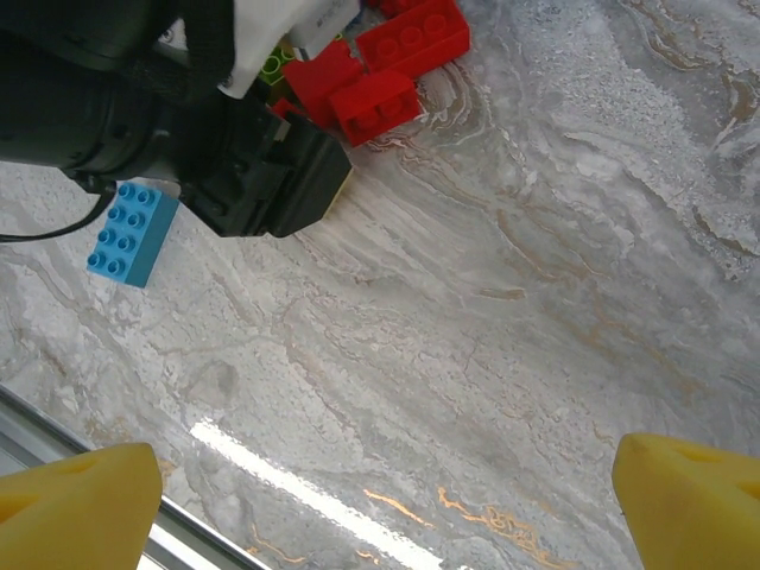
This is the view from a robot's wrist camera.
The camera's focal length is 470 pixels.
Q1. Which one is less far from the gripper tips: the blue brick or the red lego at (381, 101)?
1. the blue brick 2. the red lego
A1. 2

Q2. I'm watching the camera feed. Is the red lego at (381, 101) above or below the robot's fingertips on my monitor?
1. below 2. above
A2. 2

